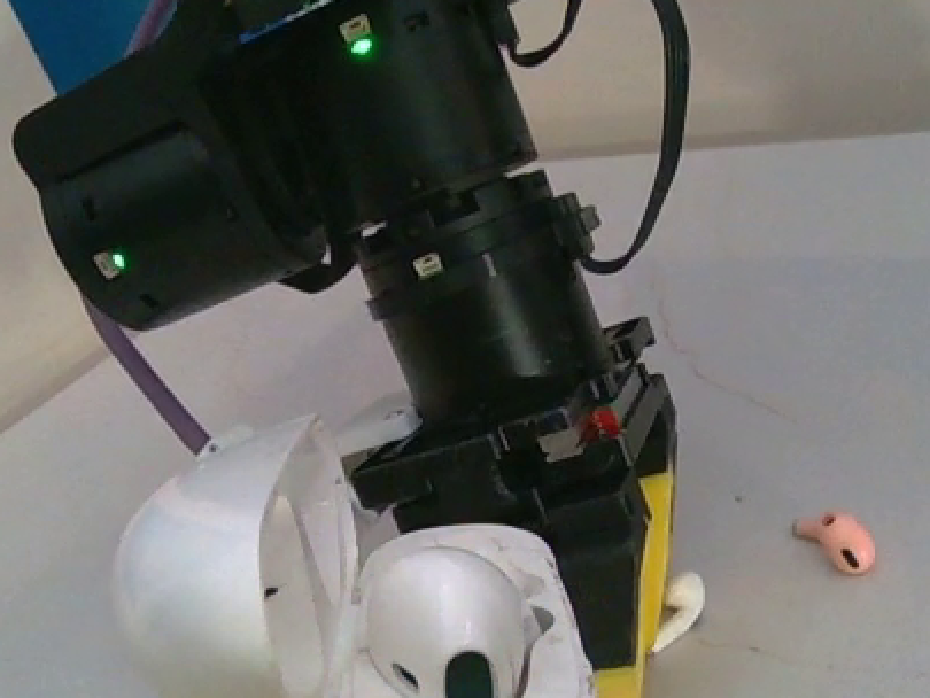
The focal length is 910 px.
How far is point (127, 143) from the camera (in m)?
0.227
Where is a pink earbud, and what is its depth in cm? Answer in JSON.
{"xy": [841, 533], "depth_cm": 29.5}
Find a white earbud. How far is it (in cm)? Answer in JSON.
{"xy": [448, 618], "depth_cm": 7.3}
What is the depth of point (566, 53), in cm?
73.8
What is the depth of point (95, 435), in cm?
55.1
